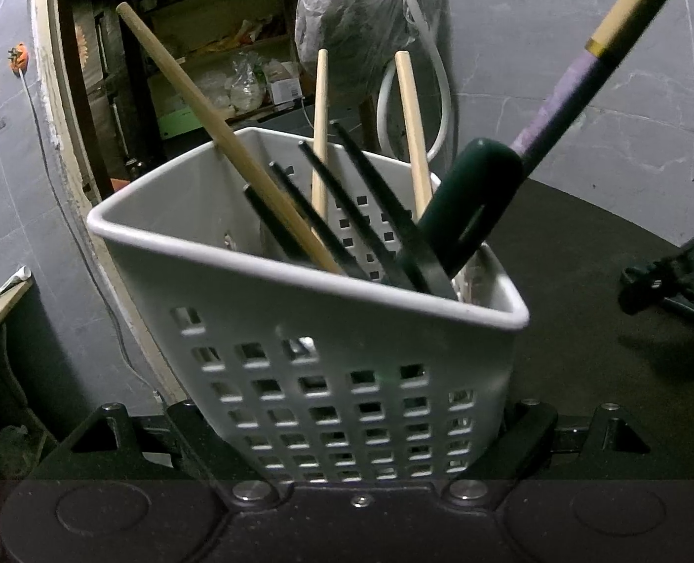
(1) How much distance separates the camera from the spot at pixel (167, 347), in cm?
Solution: About 6.6 cm.
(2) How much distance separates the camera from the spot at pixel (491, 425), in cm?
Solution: About 7.7 cm.
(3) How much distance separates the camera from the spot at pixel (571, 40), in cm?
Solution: About 35.8 cm.
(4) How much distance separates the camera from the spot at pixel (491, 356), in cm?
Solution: About 6.5 cm.
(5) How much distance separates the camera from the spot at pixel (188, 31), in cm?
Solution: About 148.6 cm.
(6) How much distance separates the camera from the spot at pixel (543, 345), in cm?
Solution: About 23.8 cm.
